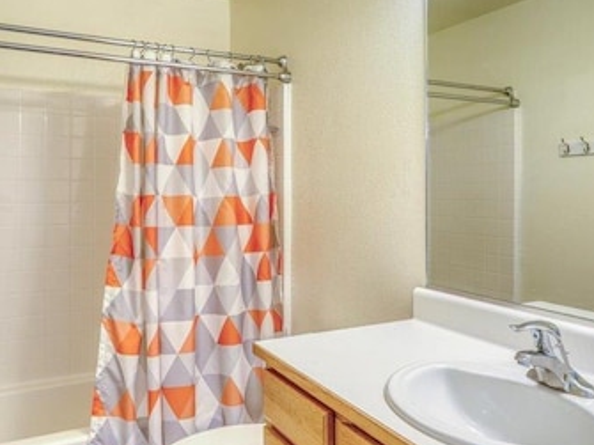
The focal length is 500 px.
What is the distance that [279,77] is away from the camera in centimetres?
217

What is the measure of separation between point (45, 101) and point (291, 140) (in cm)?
131

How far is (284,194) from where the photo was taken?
2.29 metres

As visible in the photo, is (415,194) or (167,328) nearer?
(415,194)

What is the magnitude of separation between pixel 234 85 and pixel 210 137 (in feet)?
0.85

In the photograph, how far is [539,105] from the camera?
121 cm

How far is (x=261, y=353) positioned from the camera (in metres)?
1.25

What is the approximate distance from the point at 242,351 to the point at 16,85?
172 cm

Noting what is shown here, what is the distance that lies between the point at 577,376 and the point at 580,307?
0.22 m

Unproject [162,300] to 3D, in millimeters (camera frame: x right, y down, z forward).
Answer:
(-515, 295, 1941)

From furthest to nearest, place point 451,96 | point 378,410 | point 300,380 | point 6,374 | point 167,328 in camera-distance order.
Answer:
1. point 6,374
2. point 167,328
3. point 451,96
4. point 300,380
5. point 378,410

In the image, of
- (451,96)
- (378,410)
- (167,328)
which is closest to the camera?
(378,410)

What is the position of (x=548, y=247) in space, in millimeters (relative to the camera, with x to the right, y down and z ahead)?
(613, 58, 1199)

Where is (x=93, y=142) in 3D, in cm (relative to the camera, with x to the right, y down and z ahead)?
(-107, -43, 263)

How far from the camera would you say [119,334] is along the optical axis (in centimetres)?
189

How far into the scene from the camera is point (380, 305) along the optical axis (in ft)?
5.59

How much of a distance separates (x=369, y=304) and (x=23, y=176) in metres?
1.86

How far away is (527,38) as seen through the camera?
1232 mm

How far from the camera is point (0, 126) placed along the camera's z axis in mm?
2450

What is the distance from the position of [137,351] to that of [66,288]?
36.0 inches

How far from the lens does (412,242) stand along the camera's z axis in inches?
61.6

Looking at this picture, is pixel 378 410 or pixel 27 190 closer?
pixel 378 410

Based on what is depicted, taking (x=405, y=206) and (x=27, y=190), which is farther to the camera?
(x=27, y=190)
